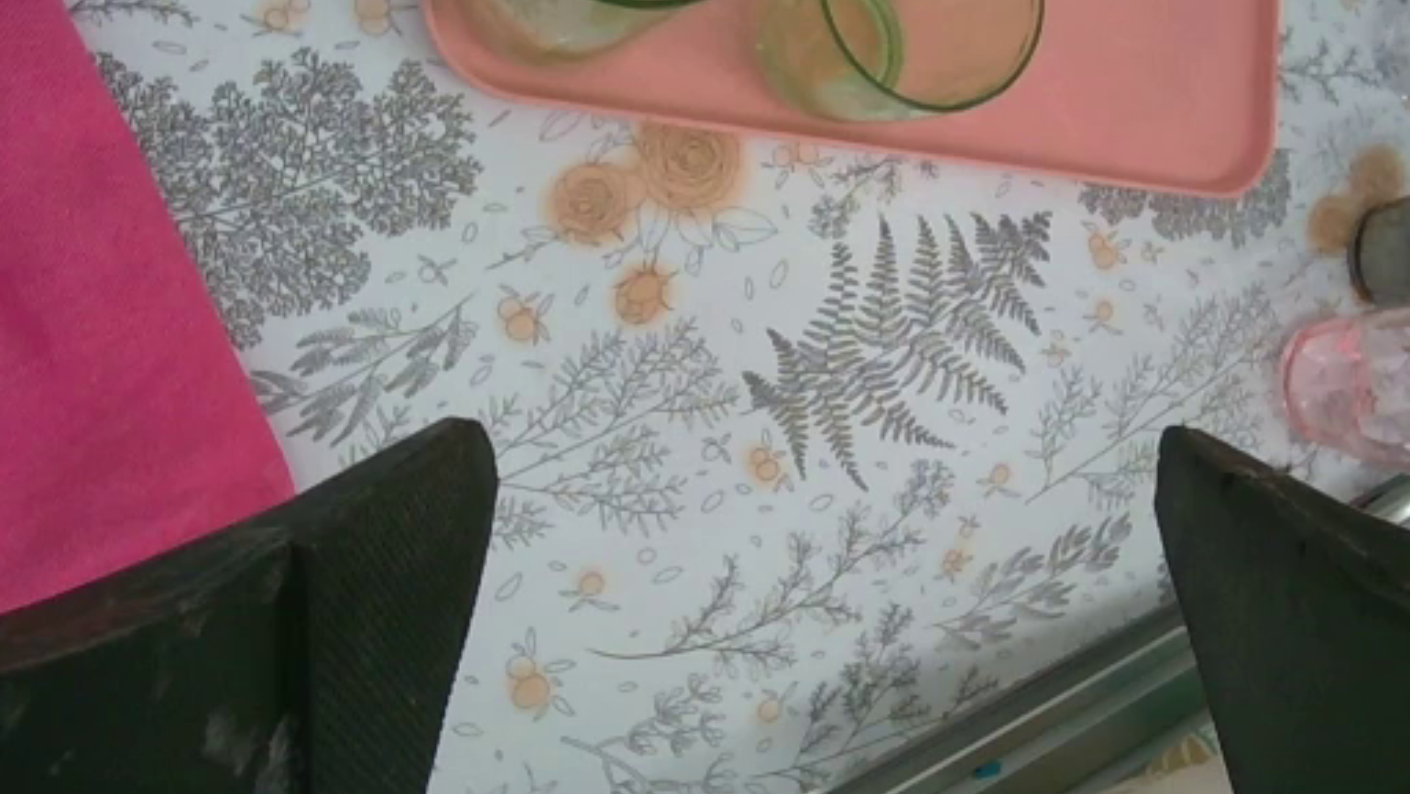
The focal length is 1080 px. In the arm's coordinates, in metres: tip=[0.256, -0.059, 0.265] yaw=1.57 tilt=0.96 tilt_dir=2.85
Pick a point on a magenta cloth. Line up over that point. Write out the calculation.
Magenta cloth: pixel (103, 424)
Spot straight below the gripper: (555, 386)
Offset right in the picture ≈ -0.136 m
Offset up in the picture ≈ -0.009 m
Picture right, in the arm's axes = (cos(yaw), sin(yaw)) = (cos(1.57), sin(1.57)) = (0.001, 1.000)
Picture up, in the arm's axes = (-sin(yaw), cos(yaw)) = (-1.000, 0.001)
Move = offset right × picture right + offset up × picture up = -0.136 × (0.001, 1.000) + (-0.009) × (-1.000, 0.001) = (0.009, -0.136) m
Goal = tip + move = (0.256, -0.059) + (0.009, -0.136) = (0.265, -0.195) m
Length of the move = √(0.009² + (-0.136)²) = 0.136 m
Lined up already (within 0.02 m)? 0.136 ≥ 0.02, so no
